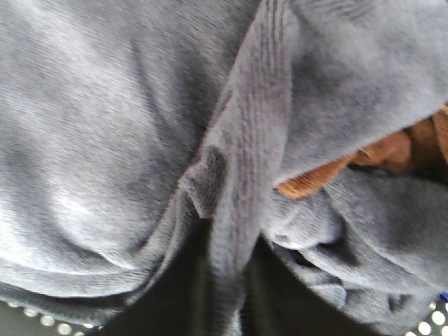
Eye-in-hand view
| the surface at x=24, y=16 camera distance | 11.6 cm |
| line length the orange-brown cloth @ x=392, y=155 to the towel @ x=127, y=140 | 10.5 cm |
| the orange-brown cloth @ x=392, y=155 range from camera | 14.1 cm |
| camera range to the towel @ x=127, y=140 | 12.8 cm |
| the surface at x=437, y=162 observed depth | 14.5 cm |
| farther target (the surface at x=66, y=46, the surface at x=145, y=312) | the surface at x=66, y=46 |
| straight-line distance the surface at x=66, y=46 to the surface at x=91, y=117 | 2.5 cm |
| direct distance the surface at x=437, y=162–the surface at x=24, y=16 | 16.5 cm |
